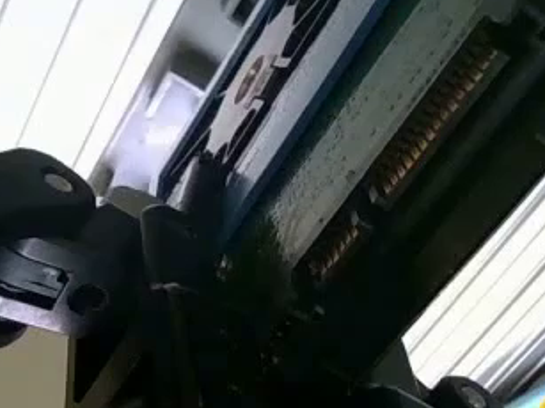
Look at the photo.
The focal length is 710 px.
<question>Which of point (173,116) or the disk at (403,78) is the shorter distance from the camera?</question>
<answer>the disk at (403,78)</answer>
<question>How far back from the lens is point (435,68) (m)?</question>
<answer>0.097 m</answer>
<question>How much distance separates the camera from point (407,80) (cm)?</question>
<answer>10.2 cm</answer>
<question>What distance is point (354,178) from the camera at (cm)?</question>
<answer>10.4 cm</answer>
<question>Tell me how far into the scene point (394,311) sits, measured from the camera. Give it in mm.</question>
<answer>105 mm</answer>
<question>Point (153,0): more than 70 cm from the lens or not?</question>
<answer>nope</answer>
